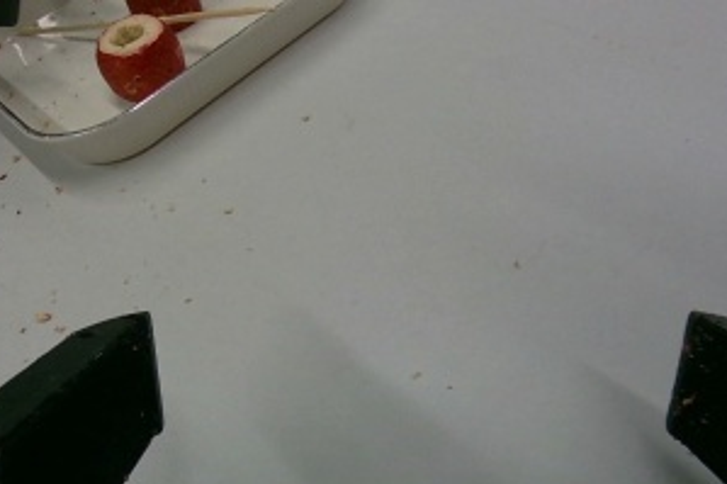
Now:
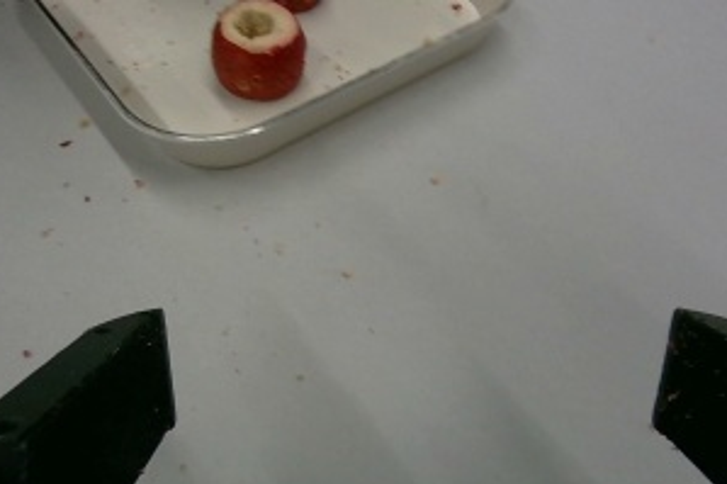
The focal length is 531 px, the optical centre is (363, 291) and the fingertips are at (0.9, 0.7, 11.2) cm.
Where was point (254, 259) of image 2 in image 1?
[150, 220]
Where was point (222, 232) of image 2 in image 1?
[125, 207]
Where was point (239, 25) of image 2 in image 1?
[115, 40]
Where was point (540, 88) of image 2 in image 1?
[403, 18]
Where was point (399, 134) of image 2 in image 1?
[276, 91]
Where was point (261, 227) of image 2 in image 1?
[156, 195]
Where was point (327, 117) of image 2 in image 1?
[203, 93]
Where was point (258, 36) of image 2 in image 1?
[129, 42]
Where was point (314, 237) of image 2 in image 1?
[201, 190]
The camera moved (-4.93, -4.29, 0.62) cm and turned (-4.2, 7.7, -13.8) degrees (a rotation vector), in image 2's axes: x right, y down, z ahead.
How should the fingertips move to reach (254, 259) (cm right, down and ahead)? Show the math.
Match in image 1: (150, 220)
Lens distortion: small
Without the rotation = (150, 220) rotated by (4.2, -7.7, 13.8) degrees = (89, 112)
Shift in x = 89 - 254 = -165 px
Pixels from centre = 89 - 363 = -274 px
Depth = (focal length * move right - pixels from centre * move ahead) / shift = (531 * (-4.93) - (-274) * 0.62) / (-165) = (-2617.83 - (-169.88)) / (-165) = -2447.95 / (-165) = 14.8 cm
Right of the camera = (x - centre x) * depth / focal length = (254 - 363) * 14.8 / 531 = -3.0 cm
Down from the camera = (y - centre y) * depth / focal length = (259 - 291) * 14.8 / 531 = -0.9 cm
Offset = (right, down, depth) - fingertips = (-3.0, -0.9, 14.8) - (0.9, 0.7, 11.2) = (-3.9, -1.6, 3.6) cm
Between the fingers? no
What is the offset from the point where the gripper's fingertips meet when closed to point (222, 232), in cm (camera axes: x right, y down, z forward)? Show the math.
Match in image 1: (125, 207)
Lens distortion: small
Without the rotation = (125, 207) rotated by (4.2, -7.7, 13.8) degrees = (63, 91)
Shift in x = 63 - 222 = -159 px
Pixels from centre = 63 - 363 = -300 px
Depth = (focal length * move right - pixels from centre * move ahead) / shift = (531 * (-4.93) - (-300) * 0.62) / (-159) = (-2617.83 - (-186)) / (-159) = -2431.83 / (-159) = 15.3 cm
Right of the camera = (x - centre x) * depth / focal length = (222 - 363) * 15.3 / 531 = -4.1 cm
Down from the camera = (y - centre y) * depth / focal length = (232 - 291) * 15.3 / 531 = -1.7 cm
Offset = (right, down, depth) - fingertips = (-4.1, -1.7, 15.3) - (0.9, 0.7, 11.2) = (-5.0, -2.4, 4.1) cm
Between the fingers? no
